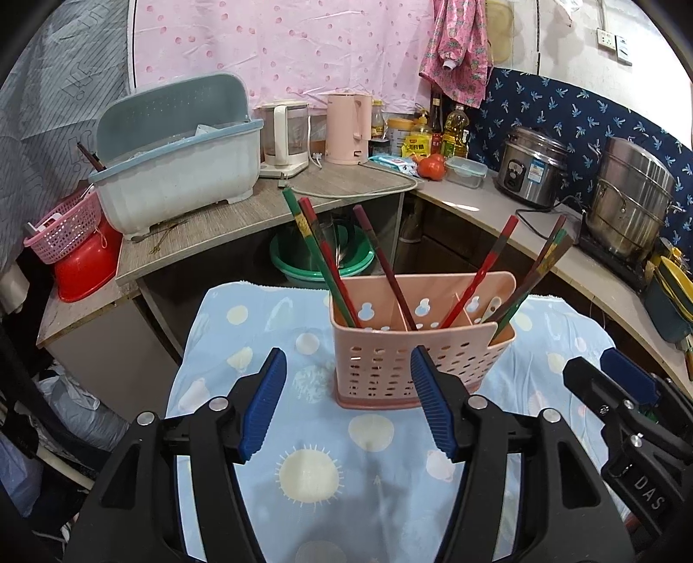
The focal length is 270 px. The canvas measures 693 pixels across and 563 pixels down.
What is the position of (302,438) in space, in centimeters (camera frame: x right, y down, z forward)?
(-4.8, 16.7, 24.5)

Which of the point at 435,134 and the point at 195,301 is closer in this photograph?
the point at 195,301

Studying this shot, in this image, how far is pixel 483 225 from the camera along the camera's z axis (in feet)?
2.000

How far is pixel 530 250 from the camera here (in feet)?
1.718

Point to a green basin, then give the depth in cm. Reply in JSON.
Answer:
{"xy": [294, 270], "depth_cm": 74.5}

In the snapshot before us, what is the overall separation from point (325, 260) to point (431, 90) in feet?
3.950

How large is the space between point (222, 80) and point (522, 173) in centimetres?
92.3

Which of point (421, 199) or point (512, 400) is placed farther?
point (421, 199)

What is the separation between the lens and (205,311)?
38.1 centimetres

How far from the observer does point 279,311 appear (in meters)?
0.380

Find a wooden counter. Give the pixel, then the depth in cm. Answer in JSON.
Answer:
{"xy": [242, 217], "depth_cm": 51.5}

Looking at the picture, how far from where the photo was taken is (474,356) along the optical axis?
0.754 feet

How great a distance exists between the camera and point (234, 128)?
43.8cm

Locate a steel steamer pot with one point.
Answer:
(628, 208)

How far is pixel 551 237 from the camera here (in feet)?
0.708

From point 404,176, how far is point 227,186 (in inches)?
19.76

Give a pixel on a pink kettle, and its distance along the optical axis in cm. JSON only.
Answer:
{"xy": [349, 130], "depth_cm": 74.7}

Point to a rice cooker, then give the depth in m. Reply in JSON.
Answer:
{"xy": [531, 173], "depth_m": 0.669}

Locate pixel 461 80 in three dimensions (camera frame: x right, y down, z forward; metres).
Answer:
(0.512, -0.903, 0.866)

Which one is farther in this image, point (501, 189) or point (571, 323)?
point (501, 189)

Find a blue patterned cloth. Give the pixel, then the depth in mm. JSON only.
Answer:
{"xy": [311, 472], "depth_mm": 218}

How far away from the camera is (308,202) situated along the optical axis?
0.205 metres

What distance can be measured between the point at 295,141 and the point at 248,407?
770 millimetres
